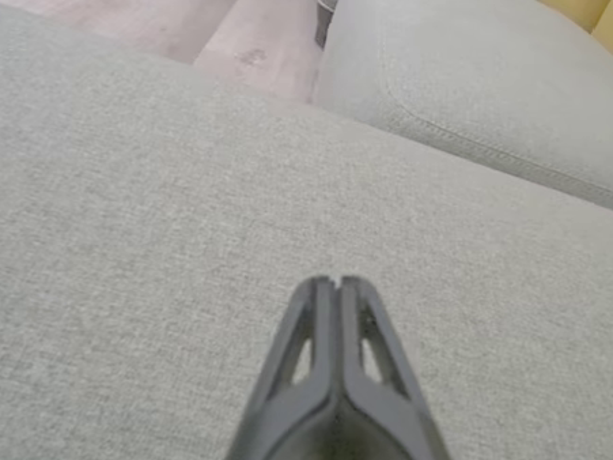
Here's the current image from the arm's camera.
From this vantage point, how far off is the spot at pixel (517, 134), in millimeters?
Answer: approx. 656 mm
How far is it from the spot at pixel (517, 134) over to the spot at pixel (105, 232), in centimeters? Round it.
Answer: approx. 50 cm
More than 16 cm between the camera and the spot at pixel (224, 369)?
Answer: yes
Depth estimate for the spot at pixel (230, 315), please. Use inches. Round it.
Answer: approx. 9 in
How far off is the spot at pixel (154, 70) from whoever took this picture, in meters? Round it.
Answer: approx. 0.42 m
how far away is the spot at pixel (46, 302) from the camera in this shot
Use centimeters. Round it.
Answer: approx. 22 cm
